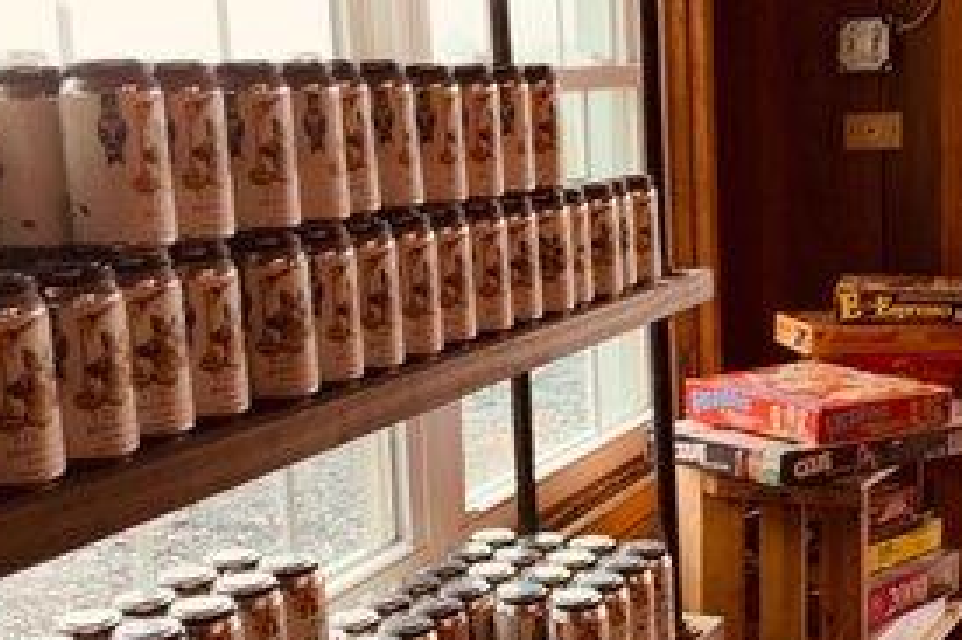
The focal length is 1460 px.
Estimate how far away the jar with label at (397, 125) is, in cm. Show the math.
Edges: (384, 59), (406, 209)
Actual size: about 15.0 cm
Apparent size = sqrt((406 - 384)^2 + (209 - 59)^2) = 152 px
Depth = focal length * actual size / apparent size = 1460 * 15.0 / 152 = 144.1 cm
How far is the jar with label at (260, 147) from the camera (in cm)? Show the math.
Edges: (253, 61), (272, 231)
Actual size: about 14.6 cm
Apparent size = sqrt((272 - 253)^2 + (231 - 61)^2) = 171 px
Depth = focal length * actual size / apparent size = 1460 * 14.6 / 171 = 124.7 cm
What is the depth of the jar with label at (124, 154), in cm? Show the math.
Edges: (107, 60), (125, 249)
Actual size: about 14.3 cm
Apparent size = sqrt((125 - 107)^2 + (249 - 60)^2) = 190 px
Depth = focal length * actual size / apparent size = 1460 * 14.3 / 190 = 109.9 cm
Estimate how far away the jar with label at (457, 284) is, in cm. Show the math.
Edges: (449, 206), (463, 343)
Actual size: about 14.1 cm
Apparent size = sqrt((463 - 449)^2 + (343 - 206)^2) = 138 px
Depth = focal length * actual size / apparent size = 1460 * 14.1 / 138 = 149.2 cm
